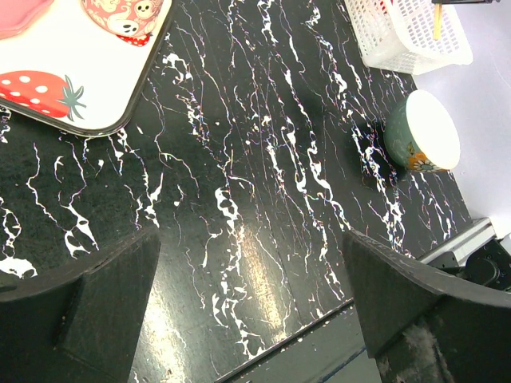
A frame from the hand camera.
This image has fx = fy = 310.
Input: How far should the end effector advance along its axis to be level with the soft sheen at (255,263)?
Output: Roughly 10.4 centimetres.
